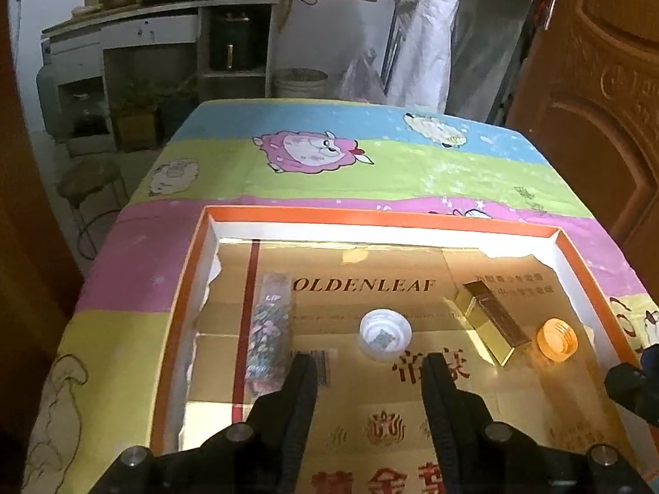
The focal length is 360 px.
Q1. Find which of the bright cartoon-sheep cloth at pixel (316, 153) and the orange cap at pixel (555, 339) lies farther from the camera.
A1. The bright cartoon-sheep cloth

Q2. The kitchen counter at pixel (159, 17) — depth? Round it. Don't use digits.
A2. One hundred three centimetres

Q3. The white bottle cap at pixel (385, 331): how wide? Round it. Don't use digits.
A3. Three centimetres

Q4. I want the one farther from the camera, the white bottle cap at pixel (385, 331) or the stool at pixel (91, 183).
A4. The stool

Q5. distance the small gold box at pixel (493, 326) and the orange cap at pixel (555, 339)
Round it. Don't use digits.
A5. Five centimetres

